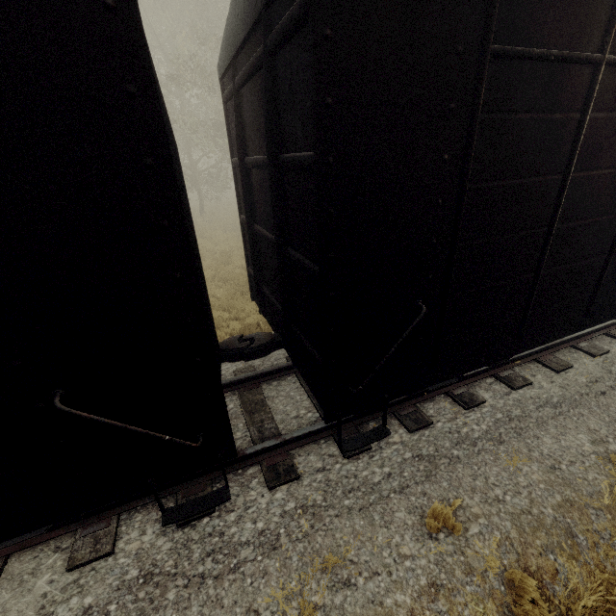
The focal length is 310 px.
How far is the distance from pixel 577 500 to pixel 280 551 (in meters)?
3.52

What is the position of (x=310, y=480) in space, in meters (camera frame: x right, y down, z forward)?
(0.03, 2.14, 3.81)

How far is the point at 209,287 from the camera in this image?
1076 cm

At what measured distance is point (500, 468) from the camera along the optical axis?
4.00 metres

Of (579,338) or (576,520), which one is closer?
(576,520)

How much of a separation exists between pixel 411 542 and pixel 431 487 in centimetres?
73

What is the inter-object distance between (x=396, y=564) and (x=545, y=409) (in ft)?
11.0

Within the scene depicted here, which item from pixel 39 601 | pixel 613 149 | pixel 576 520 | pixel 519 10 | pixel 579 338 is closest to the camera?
pixel 519 10

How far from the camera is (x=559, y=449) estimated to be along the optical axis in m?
4.19

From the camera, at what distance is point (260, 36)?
2697mm

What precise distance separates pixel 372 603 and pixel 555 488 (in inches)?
103

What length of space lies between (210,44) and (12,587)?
1899cm

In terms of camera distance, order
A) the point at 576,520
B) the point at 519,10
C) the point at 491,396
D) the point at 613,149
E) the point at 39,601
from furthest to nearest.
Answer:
the point at 491,396, the point at 576,520, the point at 613,149, the point at 39,601, the point at 519,10

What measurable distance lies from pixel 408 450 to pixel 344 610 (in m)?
1.87

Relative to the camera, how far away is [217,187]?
1040 inches

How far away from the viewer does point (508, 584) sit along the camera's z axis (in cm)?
307

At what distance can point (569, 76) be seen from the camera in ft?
8.46

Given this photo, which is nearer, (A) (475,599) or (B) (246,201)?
(A) (475,599)

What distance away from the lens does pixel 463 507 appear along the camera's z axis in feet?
11.7

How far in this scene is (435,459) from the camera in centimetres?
407

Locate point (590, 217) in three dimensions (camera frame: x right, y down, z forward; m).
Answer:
(3.17, -1.02, 3.45)

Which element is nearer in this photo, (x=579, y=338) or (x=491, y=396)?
(x=491, y=396)

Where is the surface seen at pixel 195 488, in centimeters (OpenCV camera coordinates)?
(-136, 218, 372)
